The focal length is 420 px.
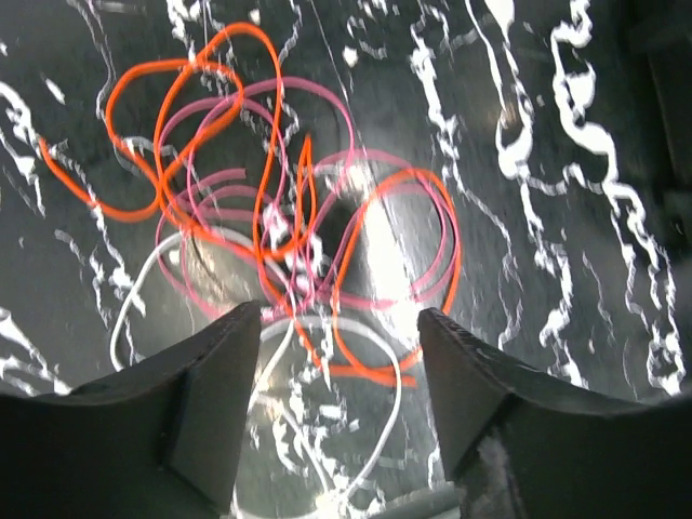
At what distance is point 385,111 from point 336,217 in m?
0.06

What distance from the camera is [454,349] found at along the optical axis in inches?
4.19

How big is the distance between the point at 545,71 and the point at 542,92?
10 millimetres

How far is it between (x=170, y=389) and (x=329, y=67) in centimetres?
18.2

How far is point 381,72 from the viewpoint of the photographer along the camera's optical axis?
21.2 cm

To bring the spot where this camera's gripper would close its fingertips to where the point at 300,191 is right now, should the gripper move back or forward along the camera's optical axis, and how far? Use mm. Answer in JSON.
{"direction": "forward", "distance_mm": 71}

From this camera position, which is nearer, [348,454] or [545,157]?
[545,157]

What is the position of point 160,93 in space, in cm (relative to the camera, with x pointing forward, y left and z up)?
(20.4, 9.1, 8.3)

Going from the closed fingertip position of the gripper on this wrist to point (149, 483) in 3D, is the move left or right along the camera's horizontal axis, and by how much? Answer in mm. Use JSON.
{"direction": "left", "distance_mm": 29}

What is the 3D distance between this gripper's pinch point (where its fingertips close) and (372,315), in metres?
0.09

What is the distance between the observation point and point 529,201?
0.23m

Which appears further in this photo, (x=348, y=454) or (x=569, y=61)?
(x=348, y=454)

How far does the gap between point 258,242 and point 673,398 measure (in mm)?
280

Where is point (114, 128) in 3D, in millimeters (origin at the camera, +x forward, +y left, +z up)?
(206, 115, 67)

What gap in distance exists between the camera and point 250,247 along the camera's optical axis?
0.22m

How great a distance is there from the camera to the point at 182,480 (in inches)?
2.92

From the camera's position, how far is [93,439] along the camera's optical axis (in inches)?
1.92

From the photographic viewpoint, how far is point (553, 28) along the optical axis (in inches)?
8.44

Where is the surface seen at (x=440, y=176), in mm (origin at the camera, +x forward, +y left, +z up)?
(225, -50, 46)

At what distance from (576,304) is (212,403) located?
22.9 centimetres

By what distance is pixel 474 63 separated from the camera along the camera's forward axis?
215mm

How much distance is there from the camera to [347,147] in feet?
0.71

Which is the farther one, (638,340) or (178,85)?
(638,340)

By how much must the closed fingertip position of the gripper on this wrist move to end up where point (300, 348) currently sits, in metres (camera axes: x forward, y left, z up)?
(0.089, 0.025, -0.029)

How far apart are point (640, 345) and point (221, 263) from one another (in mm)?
257
